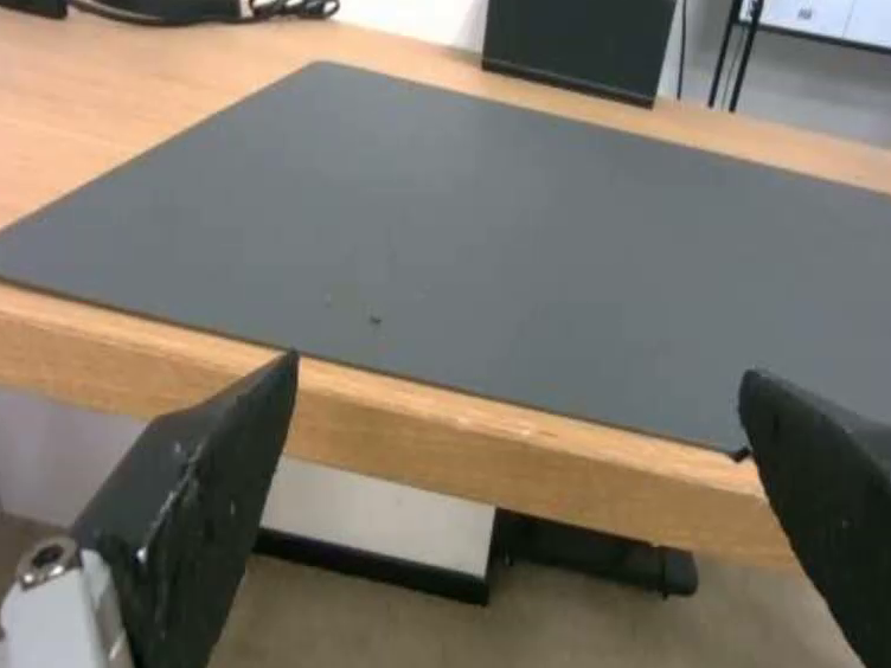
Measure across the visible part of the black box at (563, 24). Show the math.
True size ≈ 19.8 cm
Edges: (488, 8), (664, 47)
Size in pixels = sqrt((664 - 488)^2 + (47 - 8)^2) = 180 px
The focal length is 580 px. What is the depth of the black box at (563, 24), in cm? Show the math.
Depth = focal length * true size / size in pixels = 580 * 19.8 / 180 = 63.8 cm
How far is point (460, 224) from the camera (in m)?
0.302
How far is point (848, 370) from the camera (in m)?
0.255
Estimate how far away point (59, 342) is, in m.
0.195
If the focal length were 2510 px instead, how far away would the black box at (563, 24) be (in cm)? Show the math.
Depth = focal length * true size / size in pixels = 2510 * 19.8 / 180 = 276.1 cm
